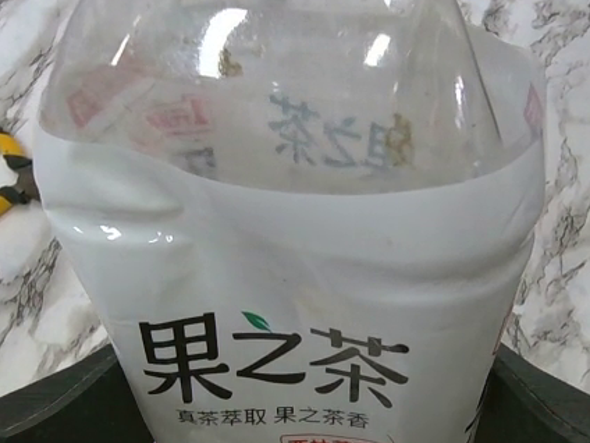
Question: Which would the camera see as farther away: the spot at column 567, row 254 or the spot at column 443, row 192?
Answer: The spot at column 567, row 254.

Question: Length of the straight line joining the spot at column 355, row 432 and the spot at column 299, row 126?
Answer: Roughly 5.3 centimetres.

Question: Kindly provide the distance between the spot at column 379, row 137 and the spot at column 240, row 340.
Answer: Around 3.9 centimetres.

